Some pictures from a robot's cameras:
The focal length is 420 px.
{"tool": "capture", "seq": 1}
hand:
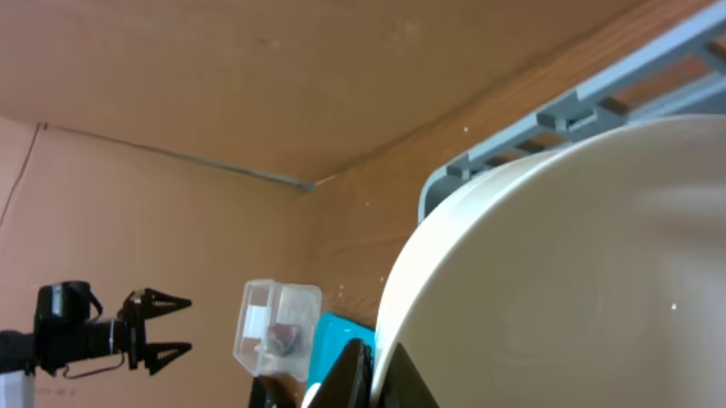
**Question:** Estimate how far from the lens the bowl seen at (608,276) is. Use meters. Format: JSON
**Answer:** {"answer_m": 0.131}

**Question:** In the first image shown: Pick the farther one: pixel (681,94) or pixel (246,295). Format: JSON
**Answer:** {"answer": "pixel (246,295)"}

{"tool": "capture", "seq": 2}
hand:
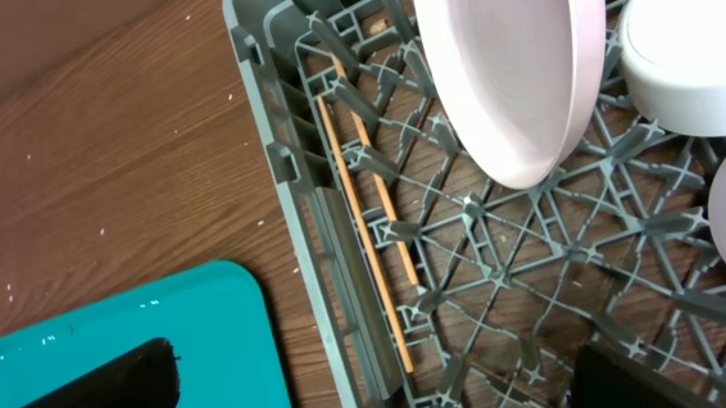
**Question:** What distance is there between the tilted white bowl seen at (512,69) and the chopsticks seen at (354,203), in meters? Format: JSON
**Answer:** {"answer_m": 0.162}

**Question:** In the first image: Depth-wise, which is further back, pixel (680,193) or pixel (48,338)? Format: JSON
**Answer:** {"answer": "pixel (48,338)"}

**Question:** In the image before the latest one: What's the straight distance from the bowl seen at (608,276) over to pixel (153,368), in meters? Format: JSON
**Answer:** {"answer_m": 0.803}

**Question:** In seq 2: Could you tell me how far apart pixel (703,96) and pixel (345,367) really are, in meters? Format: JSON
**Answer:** {"answer_m": 0.249}

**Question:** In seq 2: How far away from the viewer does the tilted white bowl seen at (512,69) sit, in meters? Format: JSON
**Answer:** {"answer_m": 0.235}

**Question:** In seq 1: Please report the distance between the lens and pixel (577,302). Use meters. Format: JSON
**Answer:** {"answer_m": 0.133}

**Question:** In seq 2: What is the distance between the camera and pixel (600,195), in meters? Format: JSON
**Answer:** {"answer_m": 0.288}

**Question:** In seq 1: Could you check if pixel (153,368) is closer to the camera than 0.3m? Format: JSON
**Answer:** {"answer": false}

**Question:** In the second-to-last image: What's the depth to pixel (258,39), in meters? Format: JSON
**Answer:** {"answer_m": 0.437}

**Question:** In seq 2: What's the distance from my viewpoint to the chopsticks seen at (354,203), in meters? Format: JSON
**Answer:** {"answer_m": 0.345}

